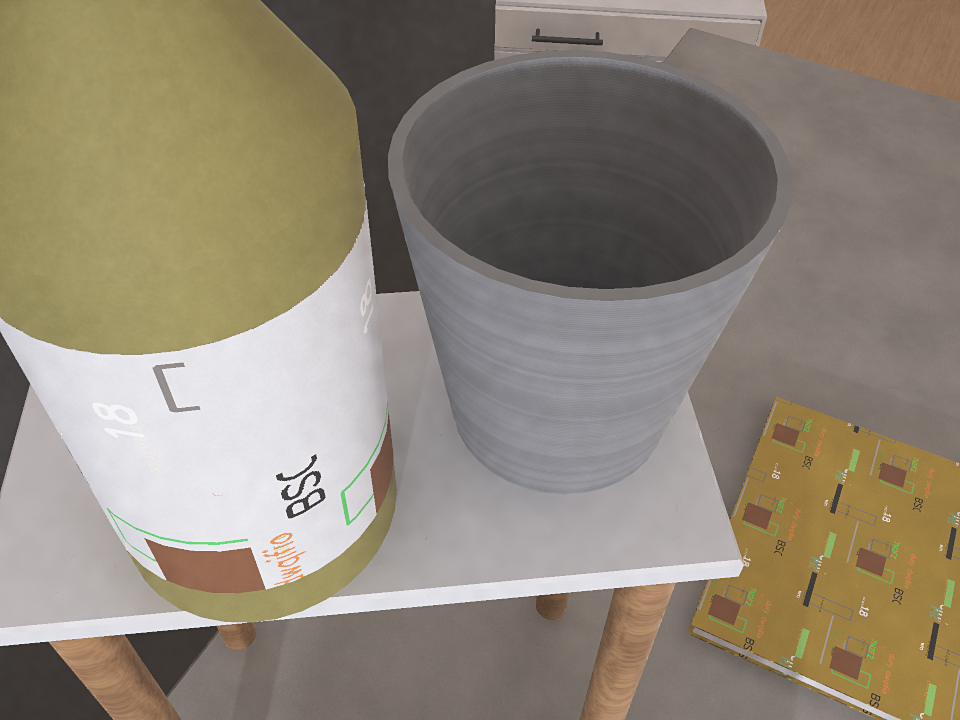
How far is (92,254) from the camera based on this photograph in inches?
4.96

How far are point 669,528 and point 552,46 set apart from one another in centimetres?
164.3

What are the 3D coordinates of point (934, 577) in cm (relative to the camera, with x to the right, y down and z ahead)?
(21.8, 10.5, 43.8)

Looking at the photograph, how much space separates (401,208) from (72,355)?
0.067m

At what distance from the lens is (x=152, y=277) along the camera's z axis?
0.128 meters

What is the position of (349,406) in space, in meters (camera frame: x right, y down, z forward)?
(-0.025, 0.009, 0.176)

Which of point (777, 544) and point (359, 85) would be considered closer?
point (777, 544)

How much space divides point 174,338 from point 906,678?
38.6cm

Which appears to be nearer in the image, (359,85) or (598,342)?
(598,342)

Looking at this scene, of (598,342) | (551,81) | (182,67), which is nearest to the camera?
(182,67)

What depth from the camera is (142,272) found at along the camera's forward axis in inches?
5.01

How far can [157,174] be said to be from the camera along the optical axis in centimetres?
12.5

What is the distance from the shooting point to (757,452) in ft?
1.591

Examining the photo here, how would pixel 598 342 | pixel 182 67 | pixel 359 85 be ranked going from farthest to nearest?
pixel 359 85
pixel 598 342
pixel 182 67

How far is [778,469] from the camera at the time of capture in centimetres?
47.8

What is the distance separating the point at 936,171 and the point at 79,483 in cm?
63.0

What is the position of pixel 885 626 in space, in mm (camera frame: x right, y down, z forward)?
(188, 123, 422)

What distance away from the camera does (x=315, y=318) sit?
5.97 inches

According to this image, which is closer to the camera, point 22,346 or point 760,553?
point 22,346

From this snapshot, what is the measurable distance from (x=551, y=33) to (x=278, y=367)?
1692 mm

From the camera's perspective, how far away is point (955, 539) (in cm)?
45.2

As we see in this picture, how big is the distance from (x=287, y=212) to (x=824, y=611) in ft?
1.229

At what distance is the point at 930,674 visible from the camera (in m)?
0.407
